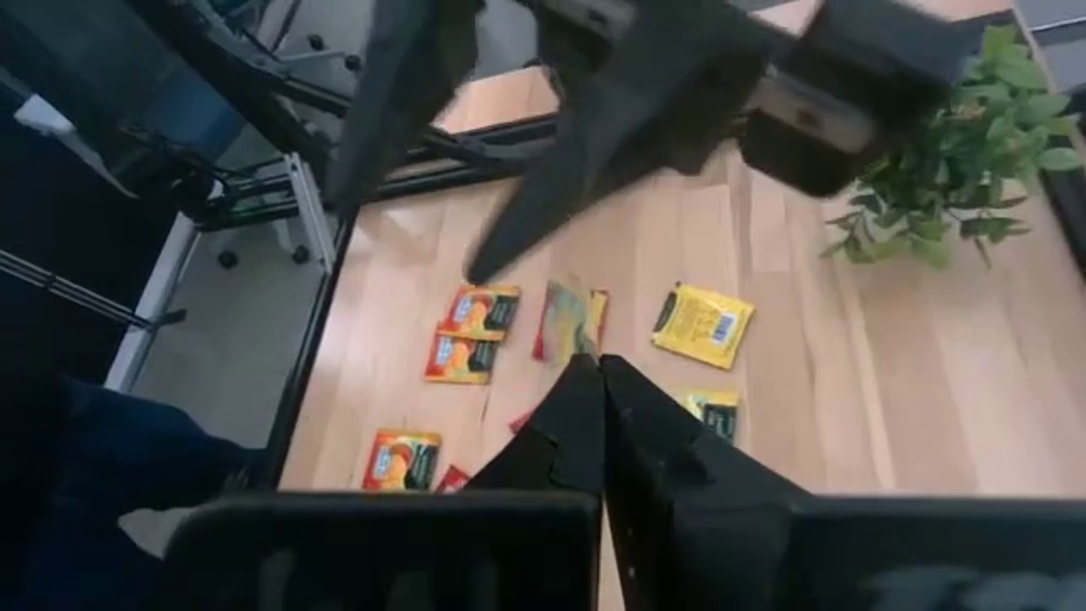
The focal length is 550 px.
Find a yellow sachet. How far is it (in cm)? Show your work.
Location: (703, 321)
Edges: (662, 311), (741, 337)
Span in pixels = √((741 - 662)² + (337 - 311)²) = 83 px
Physical span ≈ 7.3 cm
Distance = focal length × physical span / span in pixels = 550 × 7.3 / 83 = 48.4 cm
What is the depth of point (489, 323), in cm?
56.7
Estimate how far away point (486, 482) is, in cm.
6.2
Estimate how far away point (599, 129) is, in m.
0.125
